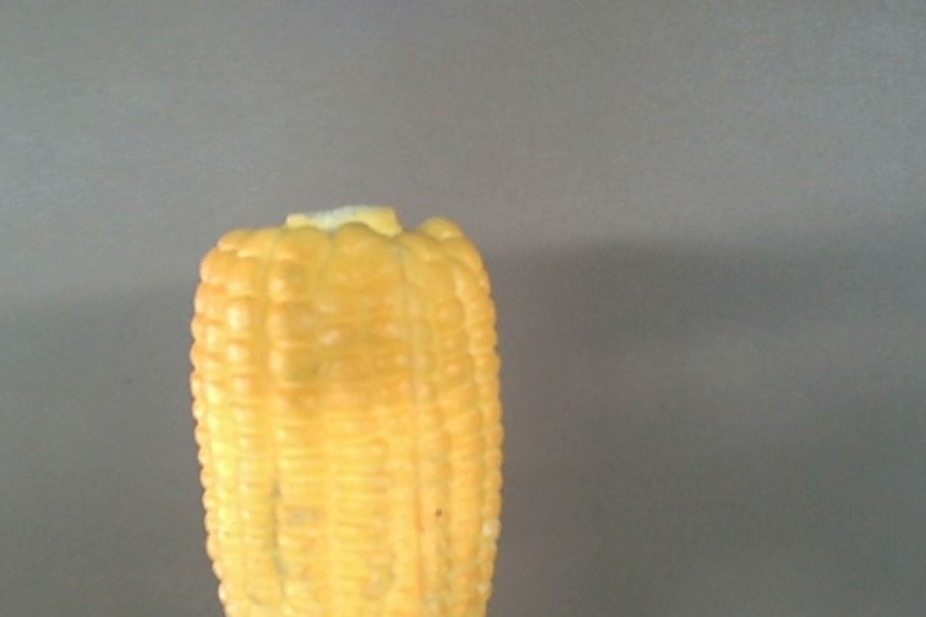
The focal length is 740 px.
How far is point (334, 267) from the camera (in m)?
0.106
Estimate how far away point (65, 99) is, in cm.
23.7
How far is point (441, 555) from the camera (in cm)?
11.3
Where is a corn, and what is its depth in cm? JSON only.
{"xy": [347, 404], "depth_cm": 10.4}
